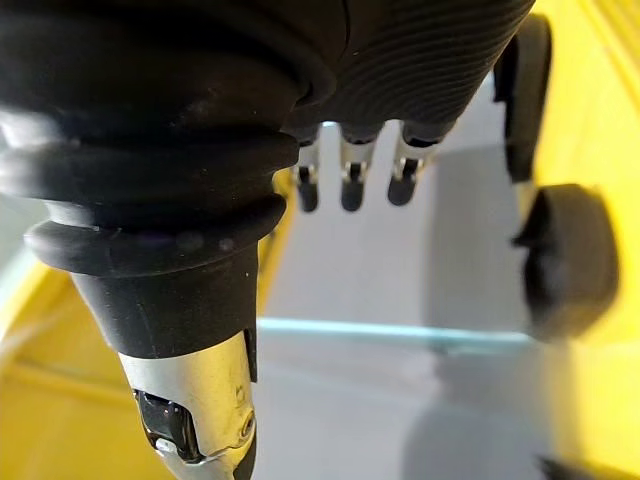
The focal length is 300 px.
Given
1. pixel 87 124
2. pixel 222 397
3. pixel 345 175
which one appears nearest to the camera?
pixel 87 124

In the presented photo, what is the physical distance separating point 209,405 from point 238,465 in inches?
0.98

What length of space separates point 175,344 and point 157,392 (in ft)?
0.059

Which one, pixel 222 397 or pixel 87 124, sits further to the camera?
pixel 222 397

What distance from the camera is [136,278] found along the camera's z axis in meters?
0.060

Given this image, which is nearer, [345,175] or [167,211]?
[167,211]

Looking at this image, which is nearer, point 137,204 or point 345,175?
point 137,204

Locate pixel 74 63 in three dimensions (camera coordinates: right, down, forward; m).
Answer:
(-0.032, -0.025, 0.040)

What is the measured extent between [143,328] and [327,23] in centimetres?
7.4

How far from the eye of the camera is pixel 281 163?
0.214 ft

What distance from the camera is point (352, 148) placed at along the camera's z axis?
0.146m

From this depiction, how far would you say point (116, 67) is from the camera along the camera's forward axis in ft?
0.136

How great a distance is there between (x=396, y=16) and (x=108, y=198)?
0.217 feet

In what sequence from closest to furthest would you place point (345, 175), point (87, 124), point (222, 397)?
point (87, 124), point (222, 397), point (345, 175)

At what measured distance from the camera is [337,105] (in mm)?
88

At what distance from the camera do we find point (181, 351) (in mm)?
75

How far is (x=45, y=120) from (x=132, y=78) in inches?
0.61

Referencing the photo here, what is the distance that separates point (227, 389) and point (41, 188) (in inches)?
2.48

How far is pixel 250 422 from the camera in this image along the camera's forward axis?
3.69 inches

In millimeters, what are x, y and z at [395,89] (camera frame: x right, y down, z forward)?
(23, -45, 84)

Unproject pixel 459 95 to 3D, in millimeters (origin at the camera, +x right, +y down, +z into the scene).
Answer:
(42, -45, 88)

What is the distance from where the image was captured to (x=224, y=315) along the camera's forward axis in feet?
0.243

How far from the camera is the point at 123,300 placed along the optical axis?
6.5cm
